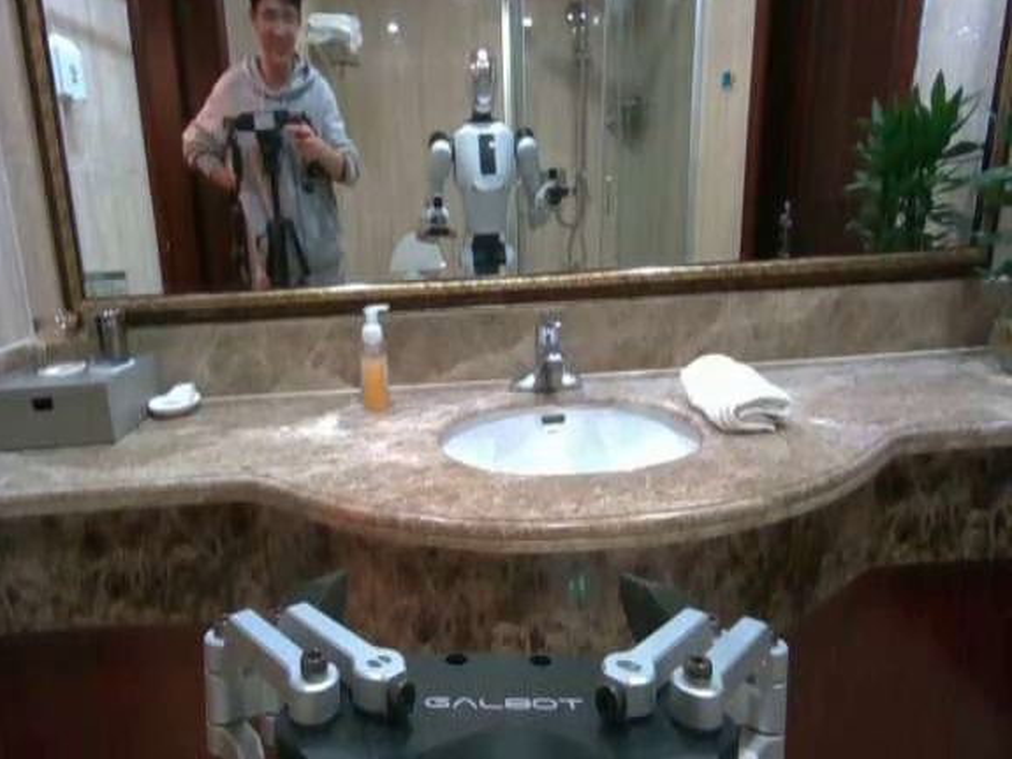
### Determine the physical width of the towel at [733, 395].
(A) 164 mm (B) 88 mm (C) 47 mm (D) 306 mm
(B) 88 mm

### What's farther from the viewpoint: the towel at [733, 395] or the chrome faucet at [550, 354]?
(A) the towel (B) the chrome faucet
(B) the chrome faucet

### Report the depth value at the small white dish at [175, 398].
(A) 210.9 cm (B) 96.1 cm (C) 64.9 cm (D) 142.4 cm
(B) 96.1 cm

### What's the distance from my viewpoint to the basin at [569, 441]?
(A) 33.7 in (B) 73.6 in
(A) 33.7 in

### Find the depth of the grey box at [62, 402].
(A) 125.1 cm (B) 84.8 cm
(B) 84.8 cm

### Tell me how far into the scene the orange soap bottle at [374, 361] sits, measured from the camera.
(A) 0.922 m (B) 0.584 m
(A) 0.922 m

